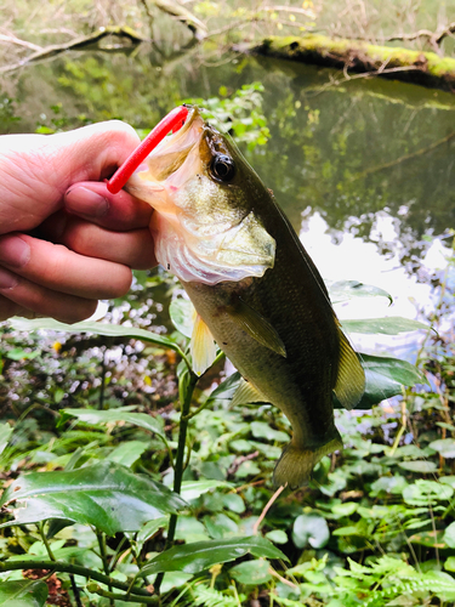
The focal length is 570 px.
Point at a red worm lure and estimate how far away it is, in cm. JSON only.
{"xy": [147, 147], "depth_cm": 26.5}
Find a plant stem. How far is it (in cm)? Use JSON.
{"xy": [178, 464], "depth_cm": 34.3}
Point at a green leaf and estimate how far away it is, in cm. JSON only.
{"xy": [92, 329], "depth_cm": 33.9}
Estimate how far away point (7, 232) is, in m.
0.30
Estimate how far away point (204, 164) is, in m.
0.28
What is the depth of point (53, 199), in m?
0.29
